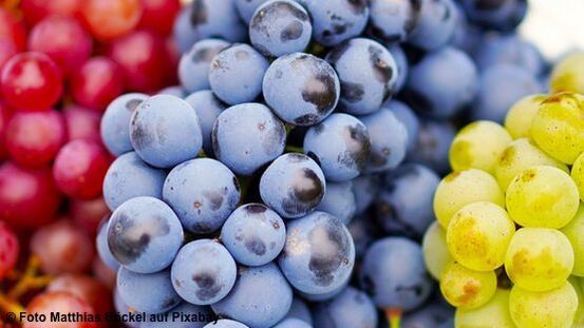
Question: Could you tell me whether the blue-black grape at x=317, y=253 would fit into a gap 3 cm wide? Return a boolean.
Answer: true

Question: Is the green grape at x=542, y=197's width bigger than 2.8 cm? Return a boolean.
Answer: false

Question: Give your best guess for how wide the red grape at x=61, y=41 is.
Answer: 1.6 cm

